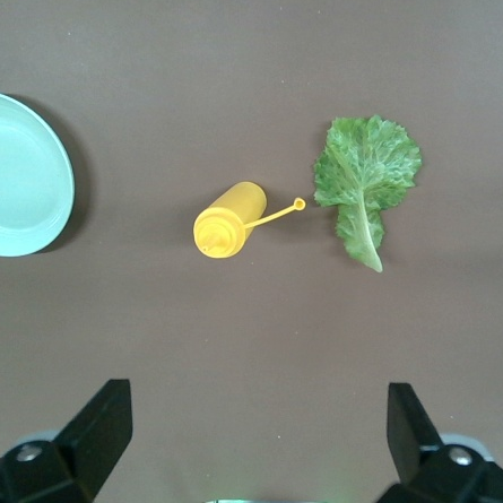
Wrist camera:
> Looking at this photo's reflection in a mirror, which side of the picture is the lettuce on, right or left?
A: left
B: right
A
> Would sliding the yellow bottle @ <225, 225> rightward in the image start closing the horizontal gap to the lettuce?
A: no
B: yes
B
